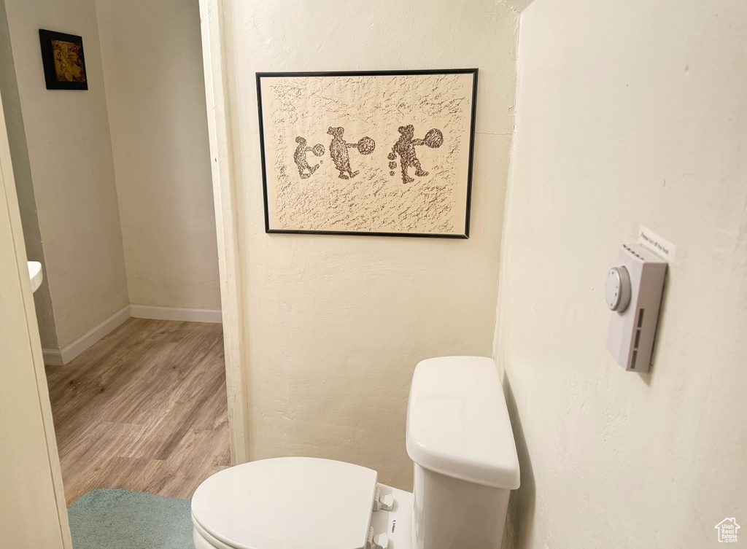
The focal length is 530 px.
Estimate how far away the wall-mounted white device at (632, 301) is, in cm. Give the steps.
Endpoints: (642, 246), (621, 367)
True size ≈ 12.5 cm
Size in the image = sqrt((642 - 621)^2 + (367 - 246)^2) = 123 px
Depth = focal length * true size / size in the image = 530 * 12.5 / 123 = 53.9 cm
